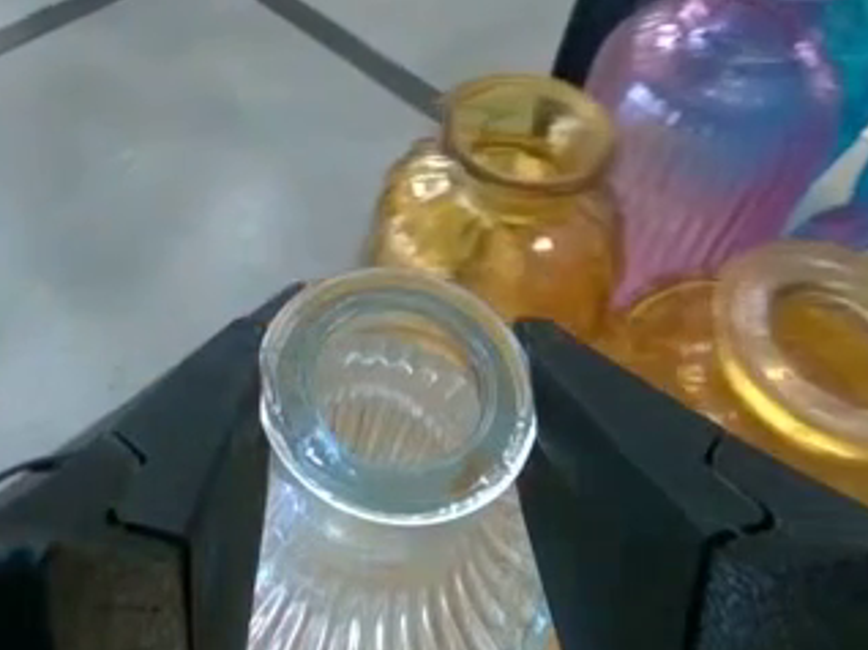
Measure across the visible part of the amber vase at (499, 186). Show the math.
Real span ≈ 4.8 cm
Opposite edges: (410, 152), (621, 234)
Span in the image = √((621 − 410)² + (234 − 152)²) = 226 px
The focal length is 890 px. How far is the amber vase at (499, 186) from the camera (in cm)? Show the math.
Depth = focal length × real span / span in the image = 890 × 4.8 / 226 = 18.9 cm
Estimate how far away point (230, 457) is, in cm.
7.2
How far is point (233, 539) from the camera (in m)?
0.08
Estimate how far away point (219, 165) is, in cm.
157.9
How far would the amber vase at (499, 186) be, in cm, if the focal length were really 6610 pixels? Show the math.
Depth = focal length × real span / span in the image = 6610 × 4.8 / 226 = 140.4 cm
